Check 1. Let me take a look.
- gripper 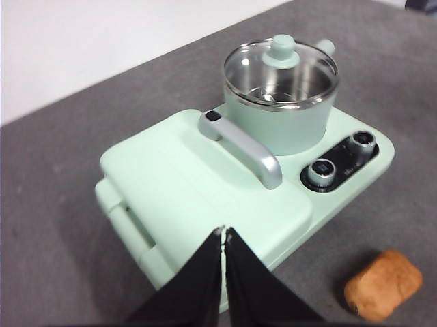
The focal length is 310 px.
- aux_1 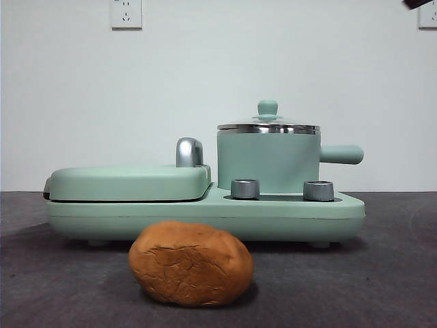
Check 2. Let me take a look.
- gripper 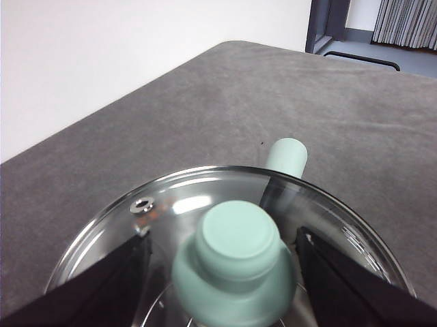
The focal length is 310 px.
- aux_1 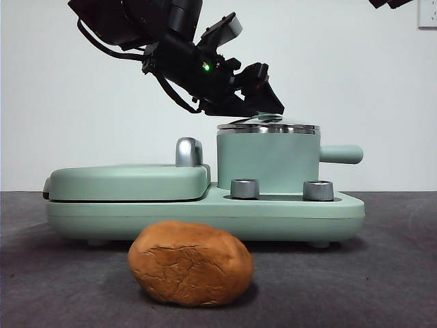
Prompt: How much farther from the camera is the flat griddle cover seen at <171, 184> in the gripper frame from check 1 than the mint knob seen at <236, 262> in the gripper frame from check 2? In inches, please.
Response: 10.8 in

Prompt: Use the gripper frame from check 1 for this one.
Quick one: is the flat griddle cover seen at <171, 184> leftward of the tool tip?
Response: yes

